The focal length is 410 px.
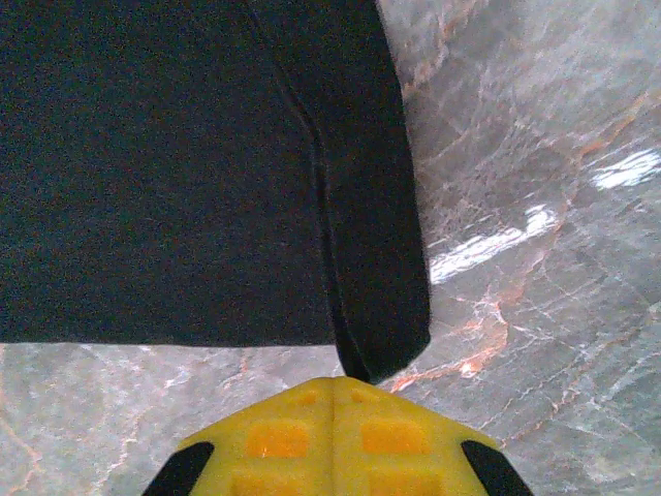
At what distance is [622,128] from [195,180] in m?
0.12

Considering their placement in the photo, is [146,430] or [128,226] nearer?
[128,226]

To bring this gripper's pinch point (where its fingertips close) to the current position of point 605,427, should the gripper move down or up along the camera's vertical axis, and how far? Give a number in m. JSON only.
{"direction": "down", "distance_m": 0.027}

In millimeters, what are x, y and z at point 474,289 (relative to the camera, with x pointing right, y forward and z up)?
(44, 126, -14)

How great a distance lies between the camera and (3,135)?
145 millimetres

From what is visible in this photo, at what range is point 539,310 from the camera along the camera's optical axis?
0.406 ft

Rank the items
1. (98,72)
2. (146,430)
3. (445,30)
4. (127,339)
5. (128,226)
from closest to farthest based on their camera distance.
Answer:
(445,30) < (98,72) < (128,226) < (127,339) < (146,430)

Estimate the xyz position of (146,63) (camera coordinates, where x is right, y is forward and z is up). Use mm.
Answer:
(-56, 119, 54)

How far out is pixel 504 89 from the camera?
10.0 centimetres

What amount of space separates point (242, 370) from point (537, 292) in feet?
0.39

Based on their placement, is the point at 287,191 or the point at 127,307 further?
the point at 127,307

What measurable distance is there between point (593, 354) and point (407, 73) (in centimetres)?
10.3

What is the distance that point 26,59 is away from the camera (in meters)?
0.13

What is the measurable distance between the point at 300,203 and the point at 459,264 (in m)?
0.05

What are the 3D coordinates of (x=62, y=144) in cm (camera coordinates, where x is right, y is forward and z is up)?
(-9.5, 14.0, 3.5)

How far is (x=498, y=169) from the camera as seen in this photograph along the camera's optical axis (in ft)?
0.36

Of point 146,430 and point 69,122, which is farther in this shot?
point 146,430

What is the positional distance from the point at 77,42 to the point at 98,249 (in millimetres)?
74

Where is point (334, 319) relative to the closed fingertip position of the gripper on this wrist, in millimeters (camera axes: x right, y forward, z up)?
(-1, 36, 11)

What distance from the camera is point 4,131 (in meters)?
0.14

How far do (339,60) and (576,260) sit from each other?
8.6cm

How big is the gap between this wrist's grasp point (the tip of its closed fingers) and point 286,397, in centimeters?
1.7

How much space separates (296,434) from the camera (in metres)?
0.07

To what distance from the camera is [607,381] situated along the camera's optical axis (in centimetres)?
12.9

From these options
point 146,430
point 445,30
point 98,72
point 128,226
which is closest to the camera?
point 445,30

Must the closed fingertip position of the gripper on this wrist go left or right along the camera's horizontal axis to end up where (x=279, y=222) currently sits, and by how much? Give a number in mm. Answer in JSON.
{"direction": "left", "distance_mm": 18}

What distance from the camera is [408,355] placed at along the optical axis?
133mm
